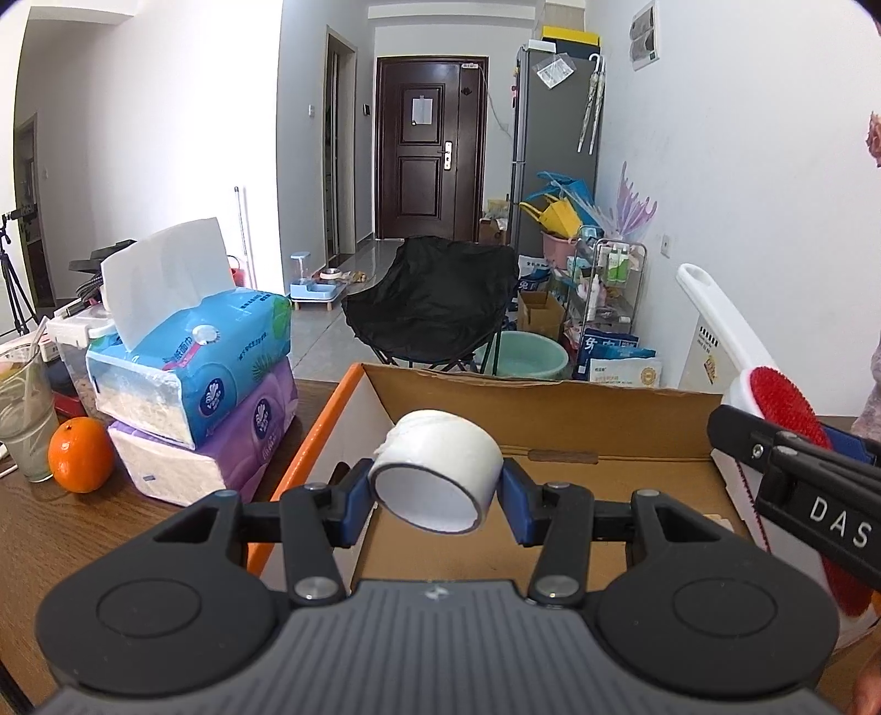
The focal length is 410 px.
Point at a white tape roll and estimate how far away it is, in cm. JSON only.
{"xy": [435, 470], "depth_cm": 11.8}
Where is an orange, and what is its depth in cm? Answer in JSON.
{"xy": [90, 445], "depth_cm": 22.3}
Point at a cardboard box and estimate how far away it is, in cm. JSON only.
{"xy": [539, 314], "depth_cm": 191.6}
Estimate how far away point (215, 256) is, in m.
0.265
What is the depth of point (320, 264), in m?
3.033
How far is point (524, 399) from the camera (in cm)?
28.6
